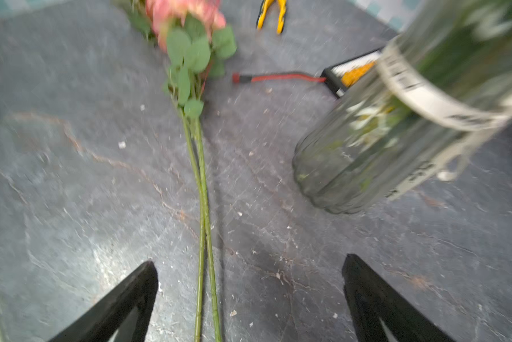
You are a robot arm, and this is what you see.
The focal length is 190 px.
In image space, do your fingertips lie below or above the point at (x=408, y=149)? below
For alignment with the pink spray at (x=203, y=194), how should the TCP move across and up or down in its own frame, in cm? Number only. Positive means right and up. -5.1, -3.8
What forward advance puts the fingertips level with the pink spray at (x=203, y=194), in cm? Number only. 12.3
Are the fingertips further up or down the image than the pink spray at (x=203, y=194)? down
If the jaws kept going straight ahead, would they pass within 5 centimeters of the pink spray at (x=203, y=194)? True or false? false
